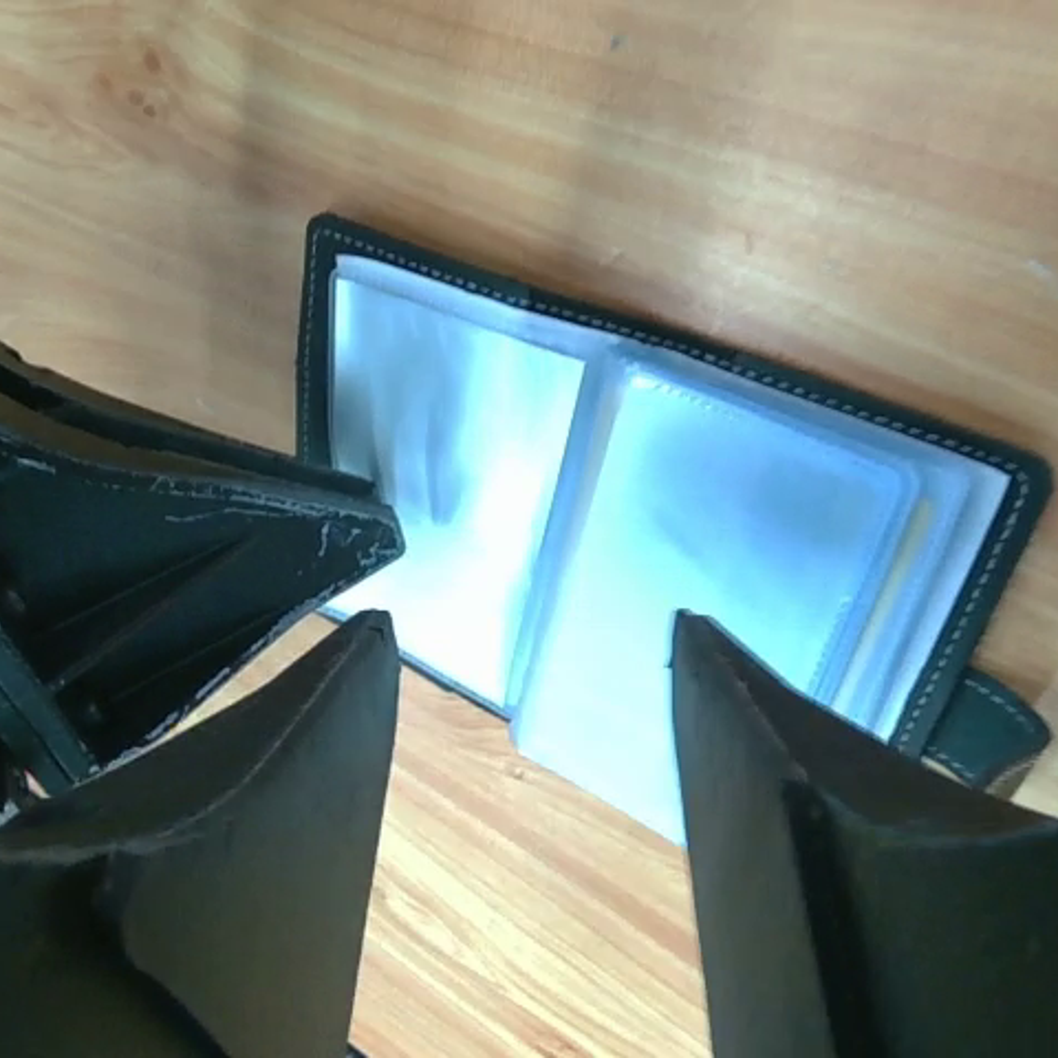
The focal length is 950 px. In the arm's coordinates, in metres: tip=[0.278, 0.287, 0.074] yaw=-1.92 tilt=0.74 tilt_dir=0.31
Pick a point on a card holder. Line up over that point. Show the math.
Card holder: at (627, 474)
Spot straight below the gripper: (627, 543)
Offset right in the picture ≈ -0.001 m
Offset up in the picture ≈ 0.015 m
Picture right, in the arm's axes = (cos(yaw), sin(yaw)) = (cos(-1.92), sin(-1.92)) = (-0.342, -0.940)
Picture up, in the arm's axes = (-sin(yaw), cos(yaw)) = (0.940, -0.342)
Move = offset right × picture right + offset up × picture up = -0.001 × (-0.342, -0.940) + 0.015 × (0.940, -0.342) = (0.014, -0.004) m
Goal = tip + move = (0.278, 0.287) + (0.014, -0.004) = (0.292, 0.283) m
Distance to move = √(0.014² + (-0.004)²) = 0.015 m
Lined up before moving (within 0.02 m)? 0.015 < 0.02, so yes
